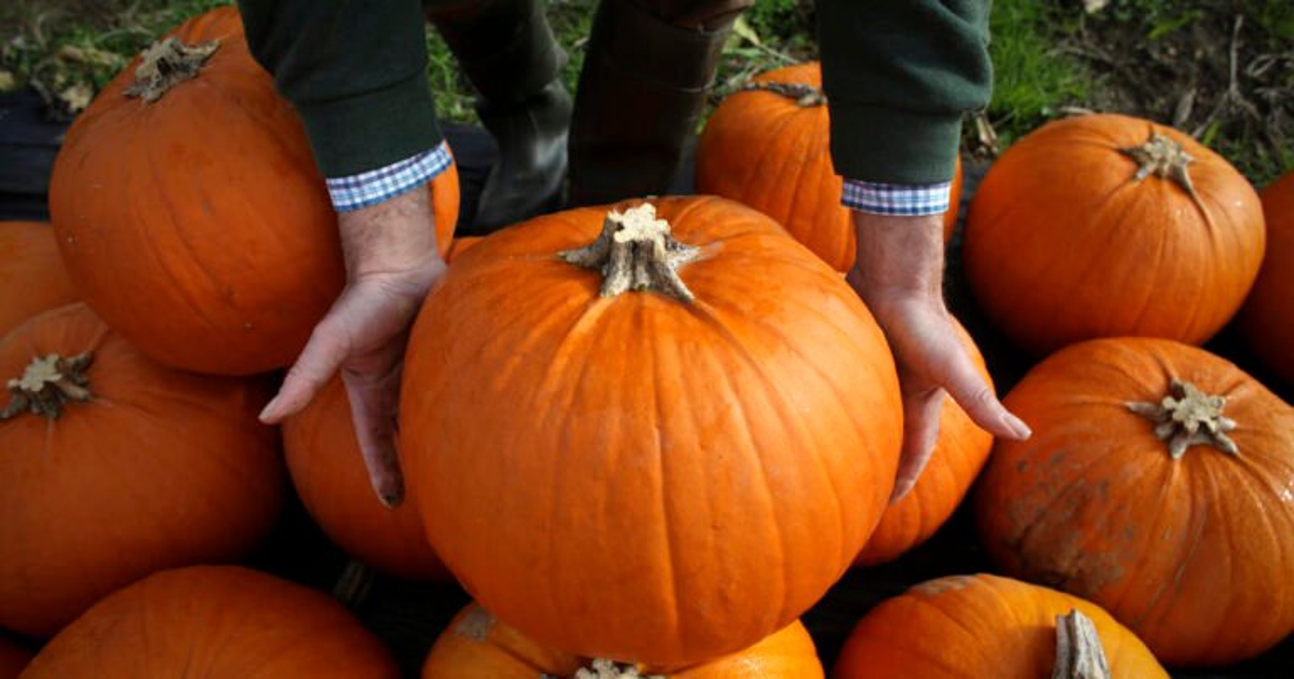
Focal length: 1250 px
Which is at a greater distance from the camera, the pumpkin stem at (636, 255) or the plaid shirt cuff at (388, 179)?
plaid shirt cuff
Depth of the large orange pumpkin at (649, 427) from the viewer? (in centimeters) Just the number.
82.7
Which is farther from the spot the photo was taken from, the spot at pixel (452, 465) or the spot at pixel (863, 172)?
spot at pixel (863, 172)
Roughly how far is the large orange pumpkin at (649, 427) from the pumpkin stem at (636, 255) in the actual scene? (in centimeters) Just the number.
12.6
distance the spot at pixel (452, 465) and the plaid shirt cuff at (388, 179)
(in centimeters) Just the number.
27.9
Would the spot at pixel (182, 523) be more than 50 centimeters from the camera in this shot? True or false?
true
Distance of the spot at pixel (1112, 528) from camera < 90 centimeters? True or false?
false
